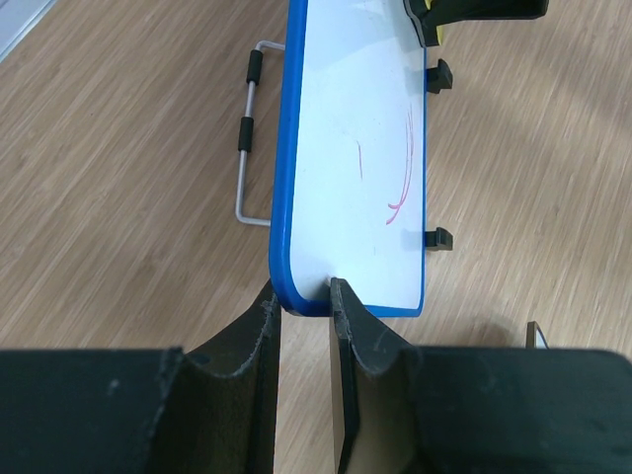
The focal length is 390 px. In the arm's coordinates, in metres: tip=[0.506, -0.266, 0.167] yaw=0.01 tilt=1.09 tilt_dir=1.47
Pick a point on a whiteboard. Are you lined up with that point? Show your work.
Whiteboard: at (350, 224)
Spot straight below the gripper: (308, 286)
Error right in the picture ≈ 0.019 m
Error up in the picture ≈ 0.027 m
Picture right, in the arm's axes = (cos(yaw), sin(yaw)) = (cos(0.01), sin(0.01)) = (1.000, 0.010)
Picture up, in the arm's axes = (-sin(yaw), cos(yaw)) = (-0.010, 1.000)
Move = error right × picture right + error up × picture up = 0.019 × (1.000, 0.010) + 0.027 × (-0.010, 1.000) = (0.019, 0.027) m
Target = tip + move = (0.506, -0.266) + (0.019, 0.027) = (0.525, -0.239) m
Distance to move = √(0.019² + 0.027²) = 0.033 m
Lined up (within 0.02 m)? 0.033 ≥ 0.02, so no
